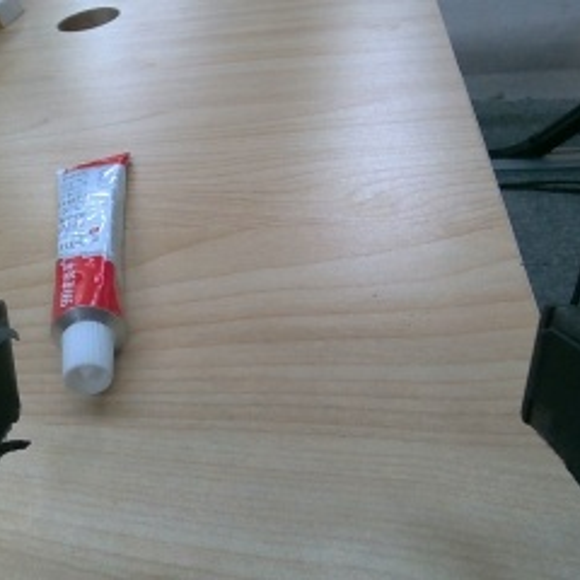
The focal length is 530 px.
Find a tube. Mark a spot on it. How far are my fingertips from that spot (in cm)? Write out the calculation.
Where the fingertips would meet: pixel (267, 330), depth ≈ 11.2 cm
Tube: pixel (90, 329), depth ≈ 14.8 cm
Ahead = object depth − fingertip depth = 14.8 − 11.2 = 3.6 cm
Right of the fingertips ≈ -4.7 cm
Down from the fingertips ≈ 0.3 cm
Total distance = √(ahead² + right² + down²) = √(3.6² + (-4.7)² + 0.3²) = 5.9 cm
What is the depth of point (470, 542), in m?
0.112
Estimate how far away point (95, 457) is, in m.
0.140
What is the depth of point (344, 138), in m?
0.230
